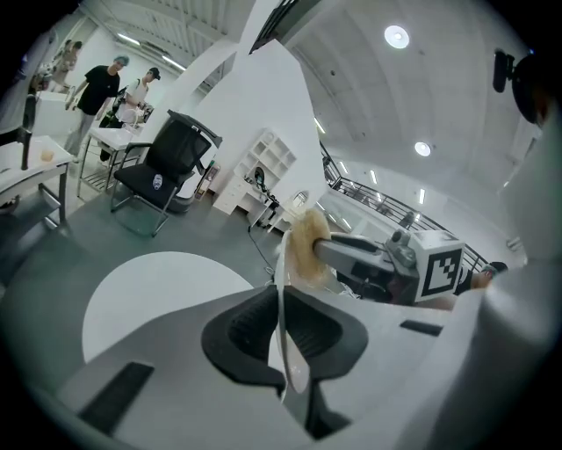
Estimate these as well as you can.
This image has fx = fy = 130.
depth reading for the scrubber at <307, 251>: 0.6 feet
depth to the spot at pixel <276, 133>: 8.0 feet
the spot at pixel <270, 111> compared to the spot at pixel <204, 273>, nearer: The spot at pixel <204, 273>
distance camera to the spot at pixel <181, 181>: 2.7 feet
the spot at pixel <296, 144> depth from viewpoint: 9.5 feet
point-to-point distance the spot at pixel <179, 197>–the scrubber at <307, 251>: 5.6 feet
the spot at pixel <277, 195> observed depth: 11.1 feet
